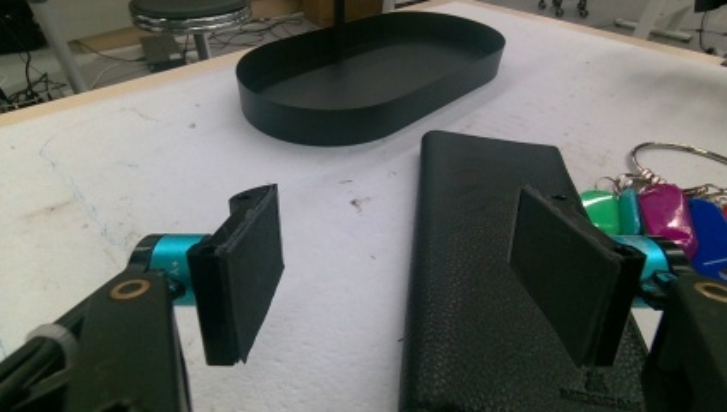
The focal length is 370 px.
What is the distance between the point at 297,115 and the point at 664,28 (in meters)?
3.339

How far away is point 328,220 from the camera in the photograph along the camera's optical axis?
0.716 ft

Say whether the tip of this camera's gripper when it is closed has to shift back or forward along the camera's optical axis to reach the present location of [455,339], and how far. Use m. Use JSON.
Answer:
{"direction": "forward", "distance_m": 0.034}

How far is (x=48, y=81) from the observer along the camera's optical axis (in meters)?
1.553

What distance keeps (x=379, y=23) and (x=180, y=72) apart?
8.91 inches

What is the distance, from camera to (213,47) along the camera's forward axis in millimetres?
2098

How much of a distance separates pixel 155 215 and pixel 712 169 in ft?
1.266

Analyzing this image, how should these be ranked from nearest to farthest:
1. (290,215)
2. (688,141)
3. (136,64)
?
(290,215) → (688,141) → (136,64)

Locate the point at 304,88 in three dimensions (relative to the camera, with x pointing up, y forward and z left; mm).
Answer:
(109, 345, 55)

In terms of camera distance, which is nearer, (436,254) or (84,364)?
(84,364)

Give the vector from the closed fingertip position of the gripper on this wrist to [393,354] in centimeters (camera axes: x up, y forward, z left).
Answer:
(-5.6, 4.5, -0.3)

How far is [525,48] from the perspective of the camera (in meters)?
0.456

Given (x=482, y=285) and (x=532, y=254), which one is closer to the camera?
(x=532, y=254)

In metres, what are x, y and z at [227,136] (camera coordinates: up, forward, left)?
(0.053, 0.282, 0.104)

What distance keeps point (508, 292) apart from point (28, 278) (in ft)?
0.747

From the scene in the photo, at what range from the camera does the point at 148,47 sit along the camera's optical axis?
191.8 cm

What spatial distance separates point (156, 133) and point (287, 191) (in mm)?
128

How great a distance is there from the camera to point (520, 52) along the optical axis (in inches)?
17.52

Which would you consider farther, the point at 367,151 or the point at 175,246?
the point at 367,151

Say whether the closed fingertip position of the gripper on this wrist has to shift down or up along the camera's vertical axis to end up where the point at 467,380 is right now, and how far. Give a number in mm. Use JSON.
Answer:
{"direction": "down", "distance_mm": 56}

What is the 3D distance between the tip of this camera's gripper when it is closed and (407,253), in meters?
0.091

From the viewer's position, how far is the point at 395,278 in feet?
0.618

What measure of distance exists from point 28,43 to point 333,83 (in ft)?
7.240

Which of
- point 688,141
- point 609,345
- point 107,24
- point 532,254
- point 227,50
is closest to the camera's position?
point 609,345

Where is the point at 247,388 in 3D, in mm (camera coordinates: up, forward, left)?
(-72, 146, 46)

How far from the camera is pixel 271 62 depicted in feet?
1.154

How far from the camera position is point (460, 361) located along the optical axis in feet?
0.461
